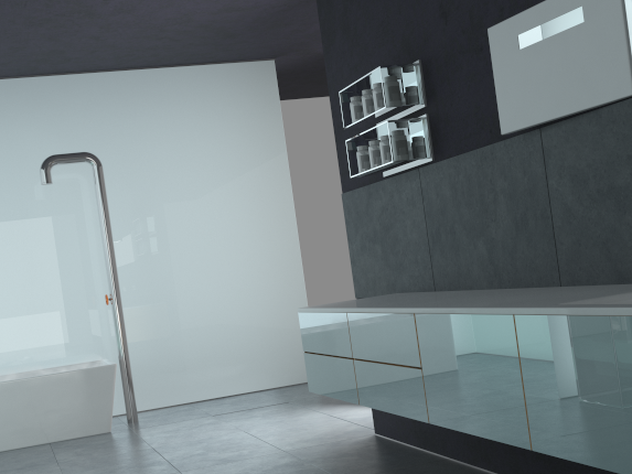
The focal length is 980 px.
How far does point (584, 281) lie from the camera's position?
4.57 meters

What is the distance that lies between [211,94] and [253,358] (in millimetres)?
3051

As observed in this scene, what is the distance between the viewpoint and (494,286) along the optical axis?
5.38 meters

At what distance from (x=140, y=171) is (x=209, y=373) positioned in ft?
7.81

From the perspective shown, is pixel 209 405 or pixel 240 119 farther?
pixel 240 119

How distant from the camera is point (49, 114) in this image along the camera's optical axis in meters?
10.6

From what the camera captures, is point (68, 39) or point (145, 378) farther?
point (145, 378)

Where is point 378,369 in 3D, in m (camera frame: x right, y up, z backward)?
(0.33, -0.71, -5.17)

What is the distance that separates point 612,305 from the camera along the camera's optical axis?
3234 millimetres

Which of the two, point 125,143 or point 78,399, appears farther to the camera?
point 125,143

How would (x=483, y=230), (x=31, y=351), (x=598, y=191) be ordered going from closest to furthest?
(x=598, y=191), (x=483, y=230), (x=31, y=351)

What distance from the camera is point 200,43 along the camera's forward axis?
33.5 ft

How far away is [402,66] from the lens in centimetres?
594

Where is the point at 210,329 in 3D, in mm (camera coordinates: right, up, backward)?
(-1197, -1041, -10980)

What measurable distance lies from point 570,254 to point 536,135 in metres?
0.61

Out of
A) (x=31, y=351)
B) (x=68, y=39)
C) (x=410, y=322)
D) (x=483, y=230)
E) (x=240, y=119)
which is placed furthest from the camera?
(x=240, y=119)

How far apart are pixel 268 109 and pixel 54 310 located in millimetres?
3332

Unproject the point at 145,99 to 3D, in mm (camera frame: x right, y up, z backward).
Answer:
(-1906, 1526, -10934)

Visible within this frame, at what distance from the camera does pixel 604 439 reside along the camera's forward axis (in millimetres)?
3290

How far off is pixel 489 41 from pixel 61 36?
543 cm

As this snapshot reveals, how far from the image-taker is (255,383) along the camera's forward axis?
11095 mm

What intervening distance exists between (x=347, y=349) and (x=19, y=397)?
15.6ft

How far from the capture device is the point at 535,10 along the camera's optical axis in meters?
4.58
